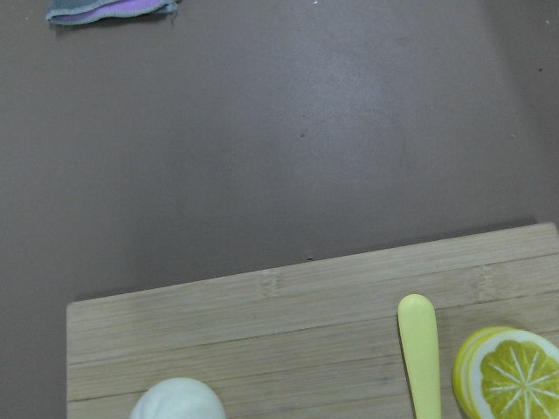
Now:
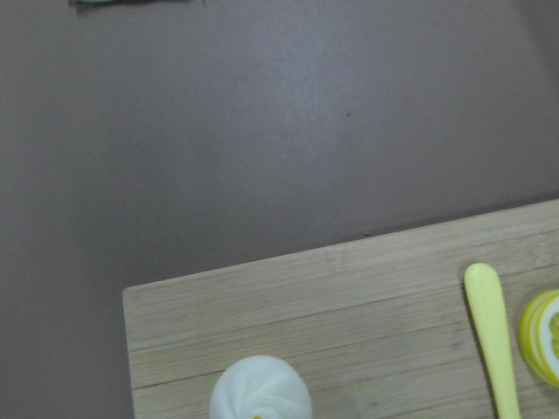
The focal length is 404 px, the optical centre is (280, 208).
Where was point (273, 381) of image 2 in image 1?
[186, 406]
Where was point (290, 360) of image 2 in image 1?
[216, 384]
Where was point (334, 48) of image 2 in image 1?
[292, 68]
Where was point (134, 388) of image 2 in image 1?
[68, 401]
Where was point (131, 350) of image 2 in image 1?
[69, 364]
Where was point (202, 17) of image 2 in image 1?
[168, 39]
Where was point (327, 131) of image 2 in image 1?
[278, 152]
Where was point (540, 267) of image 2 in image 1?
[483, 301]
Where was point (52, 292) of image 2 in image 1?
[10, 303]
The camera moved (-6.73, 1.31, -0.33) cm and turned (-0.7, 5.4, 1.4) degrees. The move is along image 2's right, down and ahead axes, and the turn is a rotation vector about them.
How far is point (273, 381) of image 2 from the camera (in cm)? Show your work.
Match in image 1: (186, 406)
Lens distortion: small
With the camera's turn undone = (186, 406) rotated by (0.7, -5.4, -1.4) degrees = (151, 408)
Disparity in x = 151 − 273 = -122 px
Pixels from centre = 151 − 280 = -129 px
Depth = (focal length × move right − pixels from centre × move ahead) ÷ disparity = (404 × (-6.73) − (-129) × (-0.33)) ÷ (-122) = (-2718.92 − 42.57) ÷ (-122) = -2761.49 ÷ (-122) = 22.6 cm
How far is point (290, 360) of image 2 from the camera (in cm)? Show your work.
Match in image 1: (216, 384)
Lens distortion: small
With the camera's turn undone = (216, 384) rotated by (0.7, -5.4, -1.4) degrees = (181, 383)
Disparity in x = 181 − 290 = -109 px
Pixels from centre = 181 − 280 = -99 px
Depth = (focal length × move right − pixels from centre × move ahead) ÷ disparity = (404 × (-6.73) − (-99) × (-0.33)) ÷ (-109) = (-2718.92 − 32.67) ÷ (-109) = -2751.59 ÷ (-109) = 25.2 cm
